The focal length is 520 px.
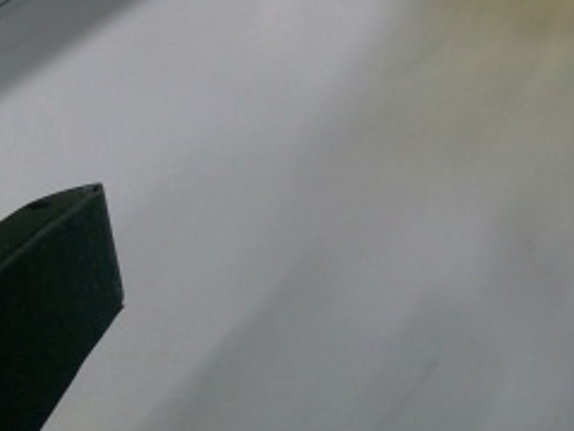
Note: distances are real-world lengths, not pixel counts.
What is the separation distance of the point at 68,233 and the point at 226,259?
61 millimetres

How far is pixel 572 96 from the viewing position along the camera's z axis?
15.0 cm

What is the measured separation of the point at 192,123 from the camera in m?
0.167

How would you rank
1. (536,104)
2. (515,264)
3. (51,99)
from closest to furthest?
(515,264) → (536,104) → (51,99)

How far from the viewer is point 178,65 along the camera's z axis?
7.07 inches

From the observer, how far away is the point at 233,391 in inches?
4.87

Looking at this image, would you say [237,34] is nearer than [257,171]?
No

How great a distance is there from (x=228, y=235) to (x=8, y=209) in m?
0.068

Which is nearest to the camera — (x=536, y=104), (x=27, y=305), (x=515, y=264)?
(x=27, y=305)

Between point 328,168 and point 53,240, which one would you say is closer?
point 53,240

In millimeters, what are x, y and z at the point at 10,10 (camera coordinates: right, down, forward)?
(-104, -78, 206)

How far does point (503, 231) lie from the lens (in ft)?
0.436

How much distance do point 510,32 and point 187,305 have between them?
0.133 metres

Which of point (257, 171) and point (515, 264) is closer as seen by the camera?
point (515, 264)

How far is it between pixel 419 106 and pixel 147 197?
0.282ft

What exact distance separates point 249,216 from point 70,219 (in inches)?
2.62

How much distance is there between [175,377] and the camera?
12.8 cm

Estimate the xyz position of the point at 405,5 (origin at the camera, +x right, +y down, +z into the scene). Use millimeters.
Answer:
(41, -73, 178)

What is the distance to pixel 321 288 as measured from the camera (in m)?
0.133

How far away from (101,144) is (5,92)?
0.046m

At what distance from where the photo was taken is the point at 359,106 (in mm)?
160

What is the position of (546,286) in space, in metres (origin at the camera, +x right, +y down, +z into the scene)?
(0.065, 0.018, 0.124)

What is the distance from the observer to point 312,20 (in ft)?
0.593
